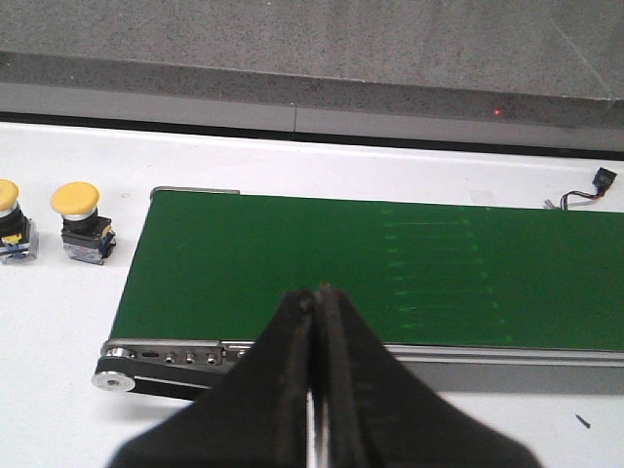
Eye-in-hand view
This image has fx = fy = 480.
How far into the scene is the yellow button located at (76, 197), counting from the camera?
It's roughly 0.41 meters from the lens.
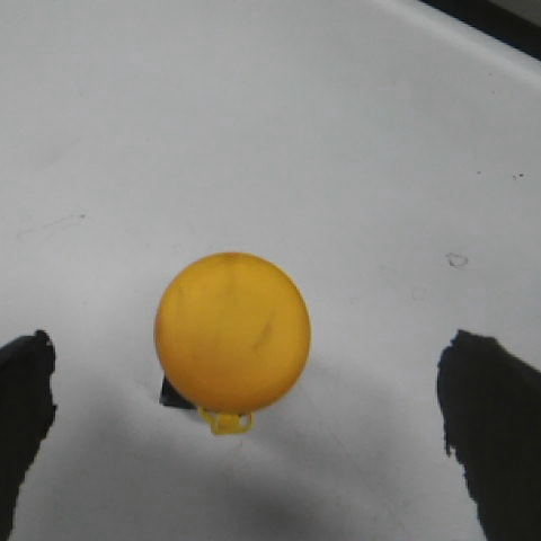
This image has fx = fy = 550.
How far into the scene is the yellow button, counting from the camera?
It's roughly 0.13 meters from the lens.
